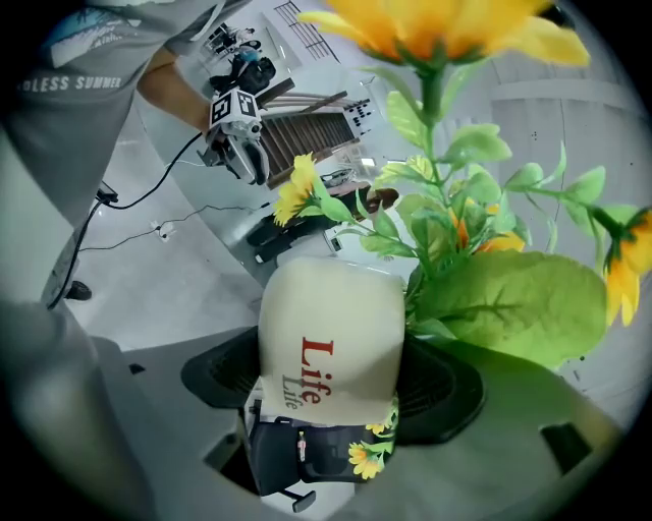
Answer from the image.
Is it more than 11 centimeters from the camera to the point at (263, 360)? Answer yes or no.
No.
what is distance of the point at (246, 351) to the camera
[cm]
6.0
How much is the distance from the point at (325, 291) to the point at (257, 355)? [cm]
5.2
Length of the straight line joining the point at (246, 351) and the point at (263, 360)? [cm]
1.5
Judge whether the point at (325, 291) lies more than 4.5 centimeters away from the camera. Answer yes or no.
Yes.
What's the range from the camera to the point at (341, 290)? [cm]
6.6
If I drew a straight line from the point at (341, 290) to the point at (269, 301), how long would it be? [cm]
3.5
